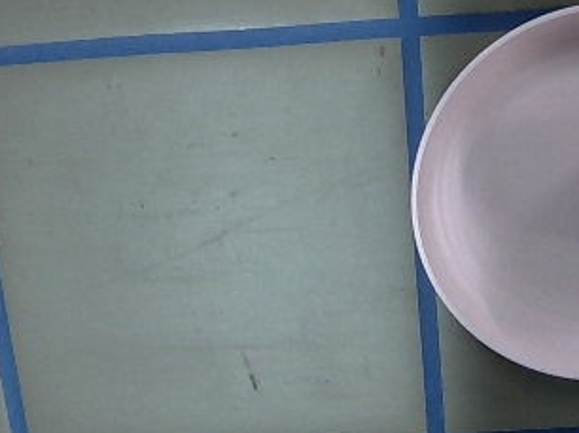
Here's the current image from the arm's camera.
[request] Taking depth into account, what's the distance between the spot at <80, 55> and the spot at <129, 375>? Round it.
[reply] 18 cm.
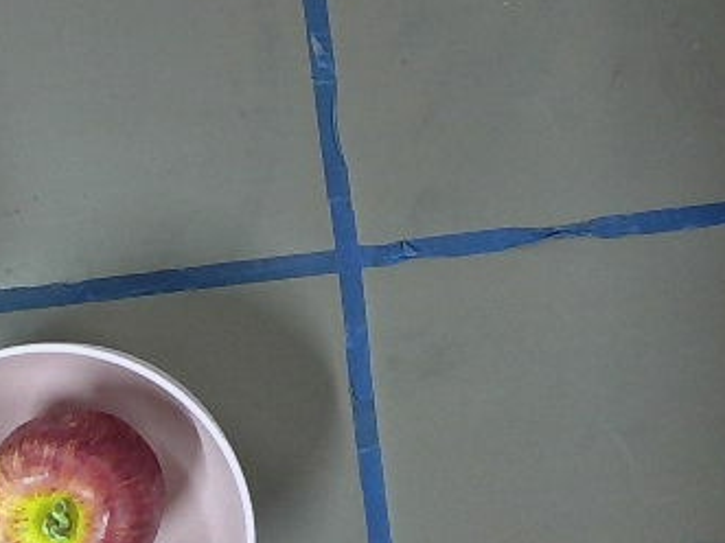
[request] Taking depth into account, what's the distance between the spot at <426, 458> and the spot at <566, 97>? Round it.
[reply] 17 cm.
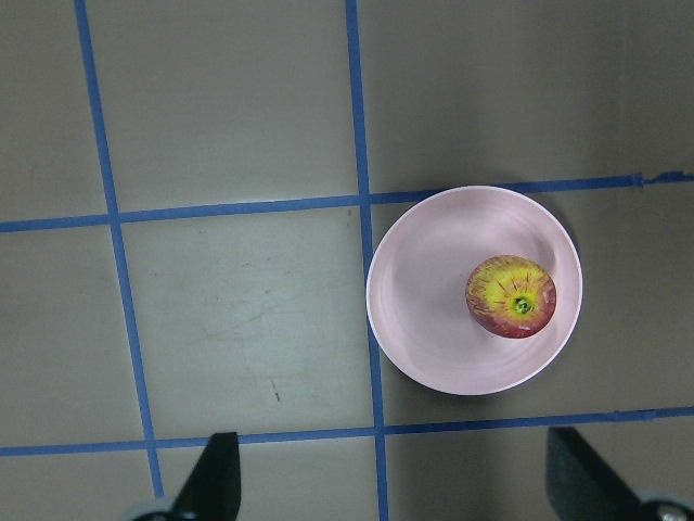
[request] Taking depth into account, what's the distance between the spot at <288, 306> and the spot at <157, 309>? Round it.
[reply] 13 cm.
